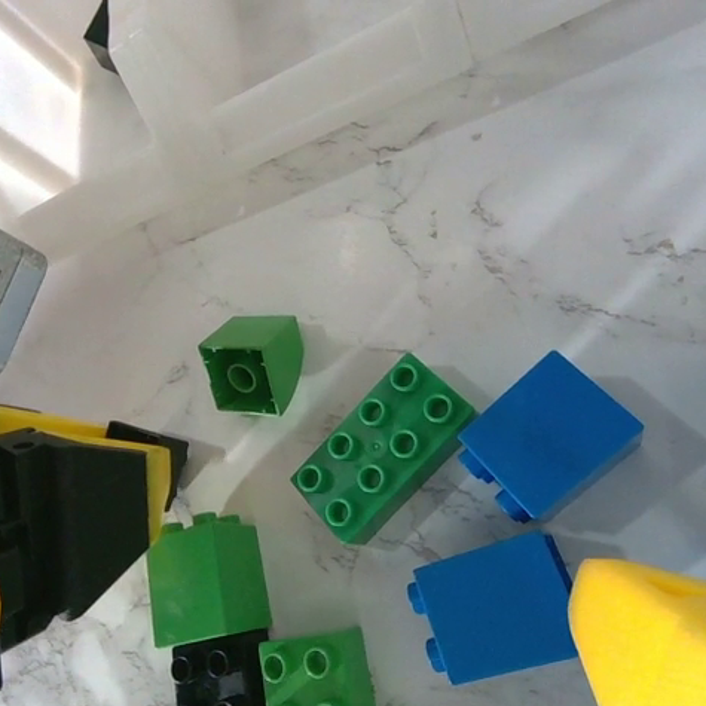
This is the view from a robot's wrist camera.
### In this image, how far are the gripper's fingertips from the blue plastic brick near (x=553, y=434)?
105 mm.

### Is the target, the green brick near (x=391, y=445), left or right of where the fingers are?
Right.

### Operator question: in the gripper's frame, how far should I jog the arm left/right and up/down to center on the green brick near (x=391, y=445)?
35 mm to the right, 34 mm down.

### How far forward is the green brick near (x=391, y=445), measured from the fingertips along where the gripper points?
95 mm.

